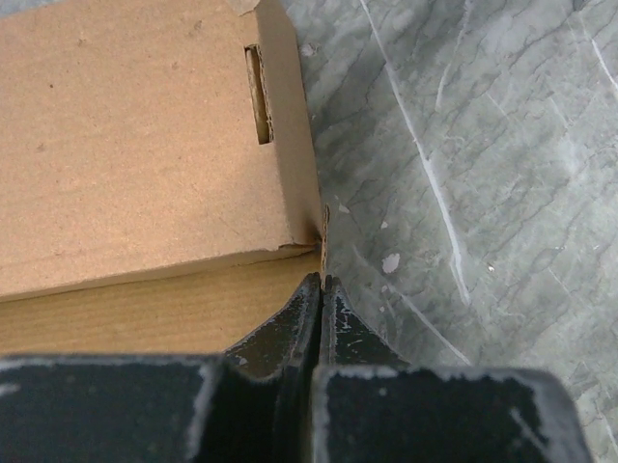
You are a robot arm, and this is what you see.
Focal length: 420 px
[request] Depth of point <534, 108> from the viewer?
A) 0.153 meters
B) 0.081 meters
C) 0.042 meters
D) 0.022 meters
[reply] A)
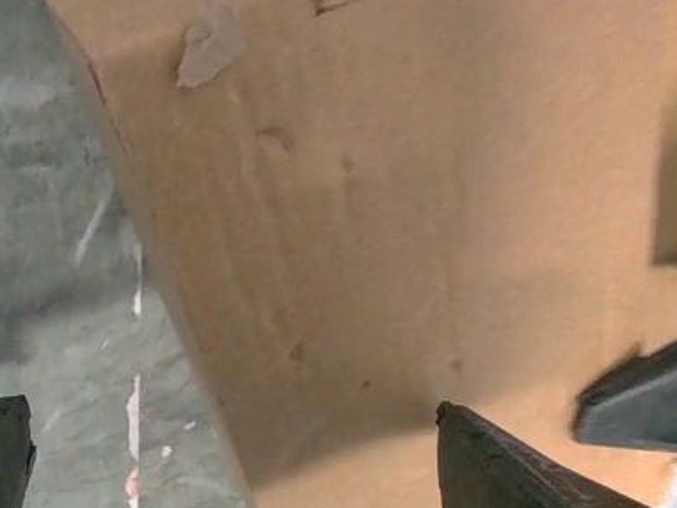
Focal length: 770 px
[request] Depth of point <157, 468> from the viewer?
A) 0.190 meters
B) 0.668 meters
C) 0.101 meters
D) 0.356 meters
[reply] A)
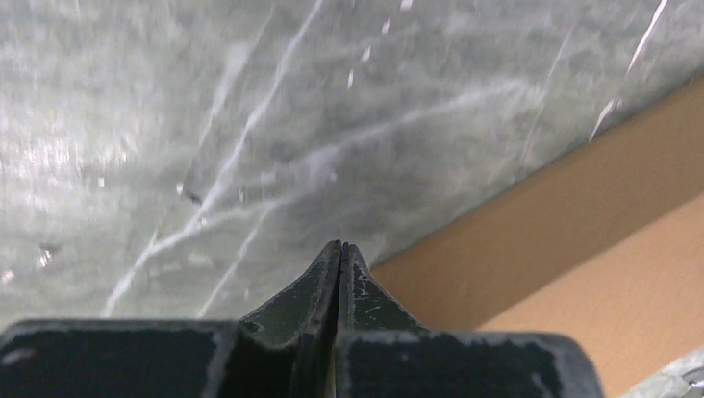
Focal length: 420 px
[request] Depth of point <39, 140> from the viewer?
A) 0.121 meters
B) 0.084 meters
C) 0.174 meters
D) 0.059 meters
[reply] A)
